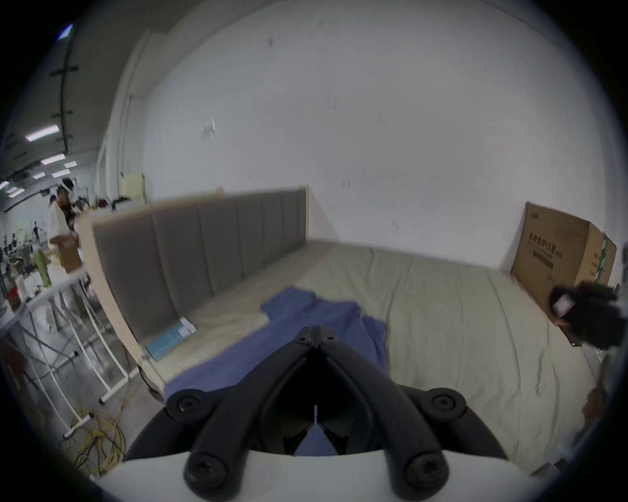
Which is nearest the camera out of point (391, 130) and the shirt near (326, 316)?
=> The shirt near (326, 316)
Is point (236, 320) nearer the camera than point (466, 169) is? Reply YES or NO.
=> YES
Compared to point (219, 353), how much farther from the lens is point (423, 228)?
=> Approx. 64.1 cm
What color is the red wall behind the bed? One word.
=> White
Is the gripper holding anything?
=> Nothing that can be seen
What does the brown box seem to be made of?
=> It seems to be made of cardboard.
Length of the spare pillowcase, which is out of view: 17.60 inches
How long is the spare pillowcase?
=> The spare pillowcase is 17.60 inches long.
